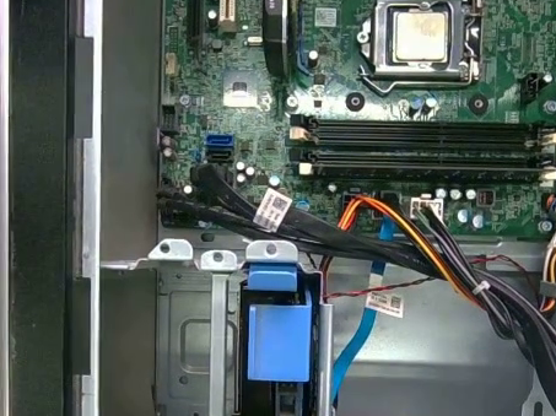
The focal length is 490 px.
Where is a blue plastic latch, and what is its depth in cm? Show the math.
Position in the image: (279, 329)
Edge pixels: (279, 306), (279, 381)
Size in the image = 381 − 306 = 75 px
Physical size ≈ 2.6 cm
Distance = focal length × physical size ÷ size in the image = 490 × 2.6 ÷ 75 = 17.0 cm
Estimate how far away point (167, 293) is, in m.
0.323
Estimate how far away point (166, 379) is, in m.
0.323
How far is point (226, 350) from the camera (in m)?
0.171
